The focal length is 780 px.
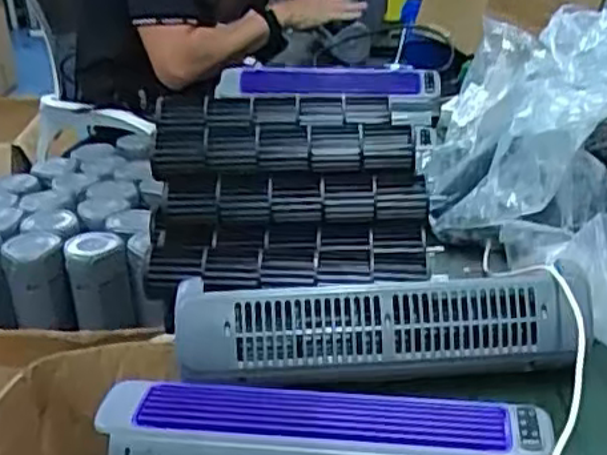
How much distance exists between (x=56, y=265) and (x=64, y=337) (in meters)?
0.091

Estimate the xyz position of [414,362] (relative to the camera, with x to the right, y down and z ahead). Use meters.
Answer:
(0.081, 0.098, 0.559)

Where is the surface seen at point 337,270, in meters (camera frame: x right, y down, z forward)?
(0.026, 0.033, 0.596)

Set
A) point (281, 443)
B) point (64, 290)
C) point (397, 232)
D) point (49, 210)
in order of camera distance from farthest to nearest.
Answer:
point (49, 210), point (64, 290), point (397, 232), point (281, 443)

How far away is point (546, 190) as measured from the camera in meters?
0.706

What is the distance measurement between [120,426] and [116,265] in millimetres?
509

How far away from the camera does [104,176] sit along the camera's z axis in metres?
1.185

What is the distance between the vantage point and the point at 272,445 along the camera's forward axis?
19.62 inches

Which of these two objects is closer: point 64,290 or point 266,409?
point 266,409

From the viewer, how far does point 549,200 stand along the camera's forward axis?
697 millimetres

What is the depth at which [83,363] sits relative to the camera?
95.2 centimetres

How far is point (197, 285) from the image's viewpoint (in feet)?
1.918

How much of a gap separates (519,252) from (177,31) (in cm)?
69.4

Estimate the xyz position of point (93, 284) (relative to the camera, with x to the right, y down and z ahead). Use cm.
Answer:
(-26.3, 7.1, 98.0)

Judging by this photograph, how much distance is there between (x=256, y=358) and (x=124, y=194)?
24.46 inches

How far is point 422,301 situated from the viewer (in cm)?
56.8

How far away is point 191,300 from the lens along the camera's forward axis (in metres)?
0.563

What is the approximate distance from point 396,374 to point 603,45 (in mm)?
466

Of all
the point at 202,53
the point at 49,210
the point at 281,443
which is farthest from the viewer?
the point at 202,53

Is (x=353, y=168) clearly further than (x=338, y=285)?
Yes

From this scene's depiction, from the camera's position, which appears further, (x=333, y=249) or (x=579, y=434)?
(x=333, y=249)

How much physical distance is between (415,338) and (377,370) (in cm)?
3.7

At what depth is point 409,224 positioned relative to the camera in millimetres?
639
